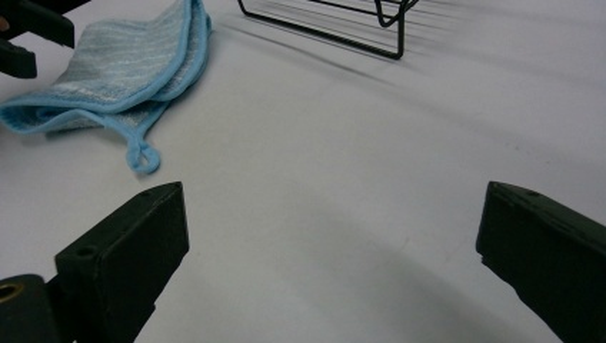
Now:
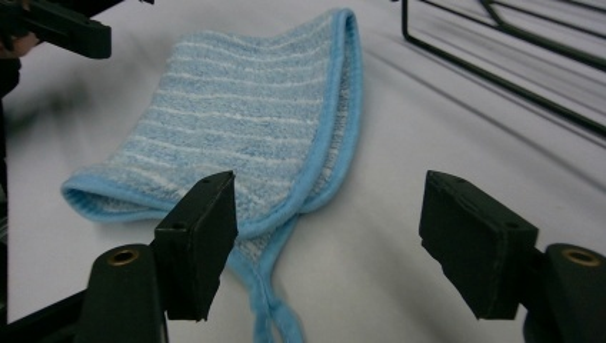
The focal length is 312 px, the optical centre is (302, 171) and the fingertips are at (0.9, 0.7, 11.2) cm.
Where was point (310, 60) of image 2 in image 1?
[174, 25]
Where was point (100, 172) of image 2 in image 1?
[26, 96]
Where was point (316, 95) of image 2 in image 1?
[174, 40]
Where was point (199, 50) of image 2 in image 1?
[102, 31]
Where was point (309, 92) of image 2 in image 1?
[171, 40]
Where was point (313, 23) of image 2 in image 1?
[176, 4]
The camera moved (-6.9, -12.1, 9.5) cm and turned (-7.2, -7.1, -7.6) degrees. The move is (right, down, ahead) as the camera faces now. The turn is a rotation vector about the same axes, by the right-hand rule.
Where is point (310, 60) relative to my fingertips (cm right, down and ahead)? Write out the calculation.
Same point in image 1: (174, 25)
Lens distortion: small
Without the rotation = (174, 25) rotated by (7.2, 7.1, 7.6) degrees = (233, -33)
Parallax in y = -33 - 60 = -93 px
Pixels from centre = -33 - 171 = -204 px
Depth = (focal length * move down - pixels from centre * move ahead) / parallax = (312 * (-12.1) - (-204) * 9.5) / (-93) = (-3775.2 - (-1938)) / (-93) = -1837.2 / (-93) = 19.8 cm
Right of the camera = (x - centre x) * depth / focal length = (310 - 302) * 19.8 / 312 = 0.5 cm
Down from the camera = (y - centre y) * depth / focal length = (60 - 171) * 19.8 / 312 = -7.0 cm
From the fingertips = (right, down, depth) - fingertips = (0.5, -7.0, 19.8) - (0.9, 0.7, 11.2) = (-0.4, -7.7, 8.6) cm
Is that point where the fingertips would close? no
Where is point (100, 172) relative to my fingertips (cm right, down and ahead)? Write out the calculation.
Same point in image 1: (26, 96)
Lens distortion: small
Without the rotation = (26, 96) rotated by (7.2, 7.1, 7.6) degrees = (92, 30)
Parallax in y = 30 - 172 = -142 px
Pixels from centre = 30 - 171 = -141 px
Depth = (focal length * move down - pixels from centre * move ahead) / parallax = (312 * (-12.1) - (-141) * 9.5) / (-142) = (-3775.2 - (-1339.5)) / (-142) = -2435.7 / (-142) = 17.2 cm
Right of the camera = (x - centre x) * depth / focal length = (100 - 302) * 17.2 / 312 = -11.1 cm
Down from the camera = (y - centre y) * depth / focal length = (172 - 171) * 17.2 / 312 = 0.1 cm
From the fingertips = (right, down, depth) - fingertips = (-11.1, 0.1, 17.2) - (0.9, 0.7, 11.2) = (-12.0, -0.6, 6.0) cm
Is that point where the fingertips would close? no
